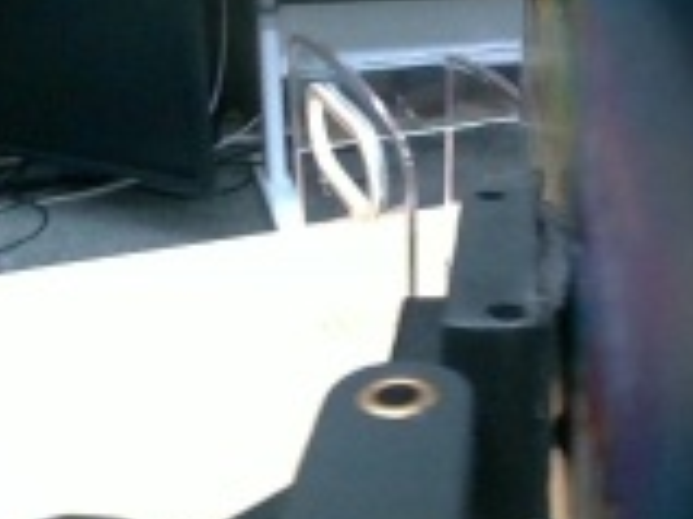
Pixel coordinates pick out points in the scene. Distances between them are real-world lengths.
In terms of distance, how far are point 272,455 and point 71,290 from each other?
171mm

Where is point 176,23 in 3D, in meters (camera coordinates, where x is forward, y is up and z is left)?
(1.670, 0.404, 0.282)

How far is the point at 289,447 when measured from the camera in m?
0.41

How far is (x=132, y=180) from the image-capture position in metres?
1.91

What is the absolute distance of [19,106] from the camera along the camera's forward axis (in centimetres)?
193.1

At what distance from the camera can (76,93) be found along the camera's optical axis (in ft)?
6.09

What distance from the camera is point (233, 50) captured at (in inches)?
77.84

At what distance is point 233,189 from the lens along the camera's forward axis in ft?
6.74

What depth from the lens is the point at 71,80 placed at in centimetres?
184.4

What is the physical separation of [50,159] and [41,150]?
0.90 inches

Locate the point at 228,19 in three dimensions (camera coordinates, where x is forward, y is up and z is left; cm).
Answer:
(191.0, 47.5, 22.4)

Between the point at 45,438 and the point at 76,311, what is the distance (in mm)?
93

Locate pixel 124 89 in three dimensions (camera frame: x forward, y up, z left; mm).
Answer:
(1796, 311, 392)

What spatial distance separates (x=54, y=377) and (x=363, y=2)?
1.63 meters

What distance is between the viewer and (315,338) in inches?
18.48

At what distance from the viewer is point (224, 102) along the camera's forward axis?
206.2cm
